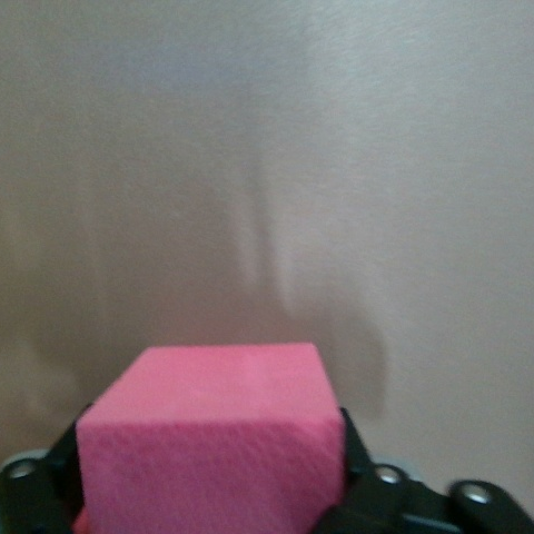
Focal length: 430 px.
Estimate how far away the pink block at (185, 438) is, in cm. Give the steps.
Actual size ≈ 6.3 cm
Opposite edges: (78, 438), (342, 438)
Size in the image = 342 − 78 = 264 px
Distance = focal length × actual size / size in the image = 430 × 6.3 / 264 = 10.3 cm
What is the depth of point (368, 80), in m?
0.140
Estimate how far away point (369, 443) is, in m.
0.155
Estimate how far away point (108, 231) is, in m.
0.149
